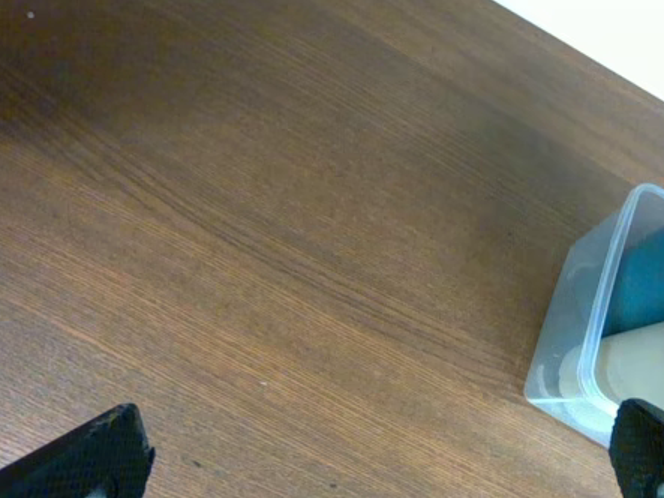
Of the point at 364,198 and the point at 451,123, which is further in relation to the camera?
the point at 451,123

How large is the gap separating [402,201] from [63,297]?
0.873 ft

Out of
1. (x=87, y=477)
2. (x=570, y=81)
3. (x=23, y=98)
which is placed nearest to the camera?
(x=87, y=477)

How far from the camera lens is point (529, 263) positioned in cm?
42.4

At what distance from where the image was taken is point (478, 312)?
1.304 feet

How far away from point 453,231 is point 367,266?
87 millimetres

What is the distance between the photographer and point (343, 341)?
37.0 cm

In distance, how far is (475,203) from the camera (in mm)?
439

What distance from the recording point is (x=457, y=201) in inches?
17.17

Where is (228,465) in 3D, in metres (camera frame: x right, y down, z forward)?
(-0.067, 0.142, 0.326)

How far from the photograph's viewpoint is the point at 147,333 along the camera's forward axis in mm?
350

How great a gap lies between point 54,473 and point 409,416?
313mm

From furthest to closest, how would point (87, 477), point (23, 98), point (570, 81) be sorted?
point (570, 81) > point (23, 98) > point (87, 477)

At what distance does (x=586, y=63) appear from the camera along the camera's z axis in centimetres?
54.2

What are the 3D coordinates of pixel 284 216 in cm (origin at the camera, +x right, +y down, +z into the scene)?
(-3.7, -2.6, 40.2)

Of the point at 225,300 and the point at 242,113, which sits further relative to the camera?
the point at 242,113

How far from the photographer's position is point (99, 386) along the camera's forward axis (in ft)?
1.092

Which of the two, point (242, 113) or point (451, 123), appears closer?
point (242, 113)

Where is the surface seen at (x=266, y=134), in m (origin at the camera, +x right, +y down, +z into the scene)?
(-0.055, -0.099, 0.428)

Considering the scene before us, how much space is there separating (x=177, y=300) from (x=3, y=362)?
10.9cm

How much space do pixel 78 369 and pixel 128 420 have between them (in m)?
0.277

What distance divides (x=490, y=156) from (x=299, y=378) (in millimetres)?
278

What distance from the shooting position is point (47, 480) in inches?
2.83
